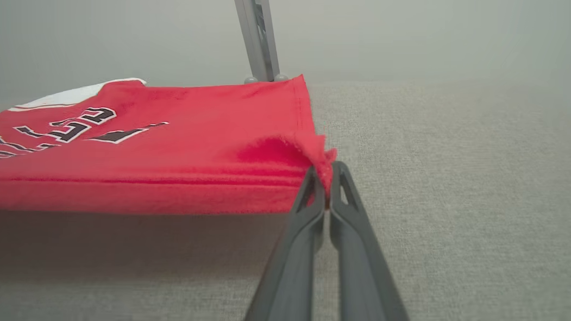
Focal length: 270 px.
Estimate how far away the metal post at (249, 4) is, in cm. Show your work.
Physical span ≈ 7.3 cm
Edge pixels: (235, 7), (268, 1)
Span in the image = sqrt((268 - 235)^2 + (7 - 1)^2) = 34 px
Distance from the camera = focal length * physical span / span in the image = 270 * 7.3 / 34 = 58.0 cm
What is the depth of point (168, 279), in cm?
16.2
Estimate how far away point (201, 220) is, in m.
0.193
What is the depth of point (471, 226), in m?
0.182
